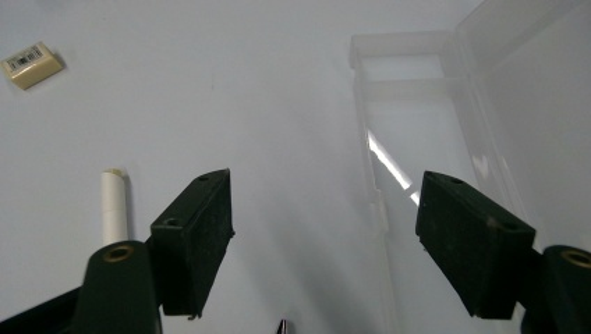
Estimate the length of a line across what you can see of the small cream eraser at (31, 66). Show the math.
Actual size: about 2.5 cm
Edges: (23, 50), (39, 81)
Size in pixels = sqrt((39 - 23)^2 + (81 - 50)^2) = 35 px
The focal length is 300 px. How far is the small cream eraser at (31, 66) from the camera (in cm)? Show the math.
Depth = focal length * actual size / size in pixels = 300 * 2.5 / 35 = 21.4 cm
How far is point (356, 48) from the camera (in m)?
0.23
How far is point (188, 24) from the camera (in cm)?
25.3
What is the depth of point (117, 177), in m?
0.18
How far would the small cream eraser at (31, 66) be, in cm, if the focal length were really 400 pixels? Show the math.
Depth = focal length * actual size / size in pixels = 400 * 2.5 / 35 = 28.6 cm
